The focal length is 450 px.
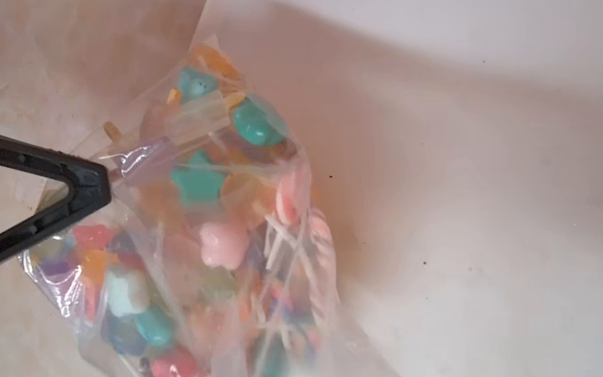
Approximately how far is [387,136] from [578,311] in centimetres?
10.2

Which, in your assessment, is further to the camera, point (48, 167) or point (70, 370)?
point (70, 370)

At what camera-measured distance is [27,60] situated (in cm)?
37.6

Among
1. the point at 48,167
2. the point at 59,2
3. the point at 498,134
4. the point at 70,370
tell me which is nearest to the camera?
the point at 48,167

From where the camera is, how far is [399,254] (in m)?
0.21

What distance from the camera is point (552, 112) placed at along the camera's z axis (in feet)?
0.66

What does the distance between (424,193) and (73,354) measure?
0.26m

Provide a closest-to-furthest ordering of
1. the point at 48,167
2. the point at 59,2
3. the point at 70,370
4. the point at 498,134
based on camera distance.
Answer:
1. the point at 48,167
2. the point at 498,134
3. the point at 70,370
4. the point at 59,2

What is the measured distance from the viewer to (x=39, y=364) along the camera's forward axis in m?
0.31

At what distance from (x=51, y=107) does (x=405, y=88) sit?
0.935 feet

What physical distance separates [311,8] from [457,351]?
0.584ft

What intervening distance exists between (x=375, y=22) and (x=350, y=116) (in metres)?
0.04

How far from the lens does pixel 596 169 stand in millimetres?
191

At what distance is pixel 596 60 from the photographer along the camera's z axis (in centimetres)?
19.8

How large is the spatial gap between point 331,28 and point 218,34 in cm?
7.7

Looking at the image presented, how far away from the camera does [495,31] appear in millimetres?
215

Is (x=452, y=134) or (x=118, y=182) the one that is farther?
(x=452, y=134)

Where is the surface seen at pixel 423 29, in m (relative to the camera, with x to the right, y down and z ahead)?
(0.054, -0.068, 0.229)

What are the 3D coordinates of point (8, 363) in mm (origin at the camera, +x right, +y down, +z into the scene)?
(-245, 136, 329)

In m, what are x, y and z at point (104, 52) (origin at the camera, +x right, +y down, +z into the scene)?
(-0.152, -0.096, 0.331)

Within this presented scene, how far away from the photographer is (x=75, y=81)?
13.44 inches

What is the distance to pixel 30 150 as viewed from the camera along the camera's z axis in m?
0.14
